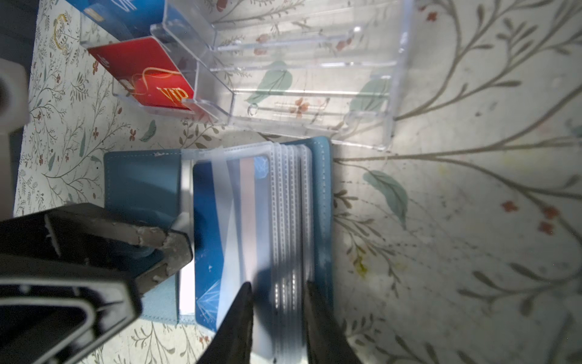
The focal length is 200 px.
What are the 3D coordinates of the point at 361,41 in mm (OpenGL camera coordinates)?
(41, 63, -102)

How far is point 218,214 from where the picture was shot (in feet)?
0.350

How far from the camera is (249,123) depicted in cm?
13.3

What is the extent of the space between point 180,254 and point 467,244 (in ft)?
0.426

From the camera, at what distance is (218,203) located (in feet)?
0.351

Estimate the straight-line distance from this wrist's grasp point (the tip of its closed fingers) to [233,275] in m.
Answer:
0.024

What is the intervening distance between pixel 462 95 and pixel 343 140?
0.049 meters

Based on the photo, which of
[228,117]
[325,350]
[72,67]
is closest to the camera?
[325,350]

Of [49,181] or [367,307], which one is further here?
[49,181]

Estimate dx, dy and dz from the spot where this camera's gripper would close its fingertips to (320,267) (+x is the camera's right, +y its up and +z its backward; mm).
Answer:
(20, 11, -1)

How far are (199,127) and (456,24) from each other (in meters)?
0.154

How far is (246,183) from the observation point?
0.097 metres

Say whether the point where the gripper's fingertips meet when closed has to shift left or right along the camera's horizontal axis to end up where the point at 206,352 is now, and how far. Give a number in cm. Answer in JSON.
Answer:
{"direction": "left", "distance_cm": 2.0}

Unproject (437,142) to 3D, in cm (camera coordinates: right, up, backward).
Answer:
(6.6, 1.4, -8.5)

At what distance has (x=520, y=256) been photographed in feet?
0.237

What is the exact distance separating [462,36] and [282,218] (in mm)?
102

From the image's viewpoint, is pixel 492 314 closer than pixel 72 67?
Yes

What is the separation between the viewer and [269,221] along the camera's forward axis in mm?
91

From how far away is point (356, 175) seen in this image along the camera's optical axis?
0.328 feet

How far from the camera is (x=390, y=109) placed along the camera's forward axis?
0.094 meters

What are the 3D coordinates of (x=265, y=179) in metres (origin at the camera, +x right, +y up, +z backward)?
(-0.007, -0.001, -0.092)

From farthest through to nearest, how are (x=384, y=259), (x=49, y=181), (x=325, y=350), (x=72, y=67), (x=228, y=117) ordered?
(x=49, y=181), (x=72, y=67), (x=228, y=117), (x=384, y=259), (x=325, y=350)

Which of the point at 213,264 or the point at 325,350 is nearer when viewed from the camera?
the point at 325,350

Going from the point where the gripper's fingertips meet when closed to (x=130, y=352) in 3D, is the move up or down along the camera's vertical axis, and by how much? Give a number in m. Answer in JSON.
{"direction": "down", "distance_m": 0.098}

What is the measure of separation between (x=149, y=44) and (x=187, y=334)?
0.591ft

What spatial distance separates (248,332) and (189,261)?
5.3cm

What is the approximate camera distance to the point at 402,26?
3.68 inches
